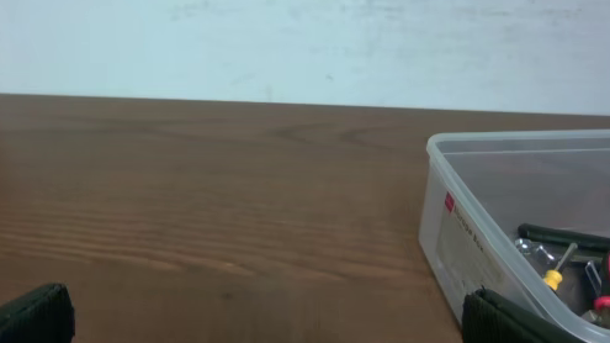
Input: Is the gripper to the left of the container near (560, 179) in the image? Answer yes or no.
Output: Yes.
Input: Along the gripper's pointing direction, would the container near (560, 179) lie beyond a 40 cm advance? Answer yes or no.
Output: No.
